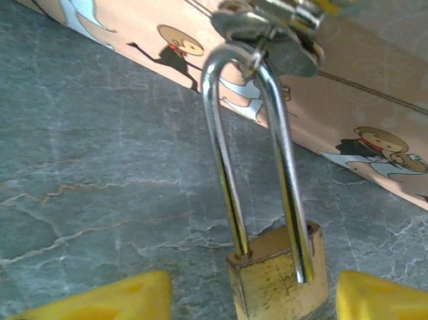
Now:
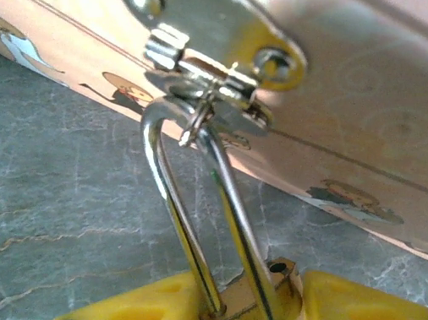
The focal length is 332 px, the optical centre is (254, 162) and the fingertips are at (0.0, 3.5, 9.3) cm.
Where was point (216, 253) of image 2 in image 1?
[249, 205]
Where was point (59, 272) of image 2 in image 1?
[106, 217]
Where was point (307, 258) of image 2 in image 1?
[333, 213]
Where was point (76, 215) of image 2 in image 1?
[121, 166]
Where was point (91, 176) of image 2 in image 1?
[134, 132]
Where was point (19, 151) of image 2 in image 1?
[69, 106]
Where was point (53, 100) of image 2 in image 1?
[99, 61]
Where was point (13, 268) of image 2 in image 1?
[66, 211]
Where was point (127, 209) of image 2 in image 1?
[167, 163]
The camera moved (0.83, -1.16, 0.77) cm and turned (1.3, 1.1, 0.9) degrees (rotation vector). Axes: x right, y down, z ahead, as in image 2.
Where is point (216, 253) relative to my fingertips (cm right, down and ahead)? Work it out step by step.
In image 1: (249, 205)
Lens distortion: small
With the camera's turn undone = (249, 205) rotated by (-1.3, -1.1, -0.9) degrees = (243, 213)
Shift in y = 213 - 253 = -40 px
Pixels from centre = 213 - 162 = 51 px
Depth = (focal length * move down - pixels from centre * move ahead) / shift = (332 * (-1.16) - 51 * 0.77) / (-40) = (-385.12 - 39.27) / (-40) = -424.39 / (-40) = 10.6 cm
Right of the camera = (x - centre x) * depth / focal length = (216 - 254) * 10.6 / 332 = -1.2 cm
Down from the camera = (y - centre y) * depth / focal length = (253 - 162) * 10.6 / 332 = 2.9 cm
Offset = (right, down, depth) - fingertips = (-1.2, 2.9, 10.6) - (0.0, 3.5, 9.3) = (-1.2, -0.6, 1.3) cm
Is that point where the fingertips would close? maybe
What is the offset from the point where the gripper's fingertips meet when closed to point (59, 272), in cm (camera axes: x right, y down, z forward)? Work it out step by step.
In image 1: (106, 217)
Lens distortion: small
With the camera's turn undone = (106, 217) rotated by (-1.3, -1.1, -0.9) degrees = (99, 228)
Shift in y = 228 - 272 = -44 px
Pixels from centre = 228 - 162 = 66 px
Depth = (focal length * move down - pixels from centre * move ahead) / shift = (332 * (-1.16) - 66 * 0.77) / (-44) = (-385.12 - 50.82) / (-44) = -435.94 / (-44) = 9.9 cm
Right of the camera = (x - centre x) * depth / focal length = (59 - 254) * 9.9 / 332 = -5.8 cm
Down from the camera = (y - centre y) * depth / focal length = (272 - 162) * 9.9 / 332 = 3.3 cm
Offset = (right, down, depth) - fingertips = (-5.8, 3.3, 9.9) - (0.0, 3.5, 9.3) = (-5.8, -0.2, 0.6) cm
Is that point where the fingertips would close? no
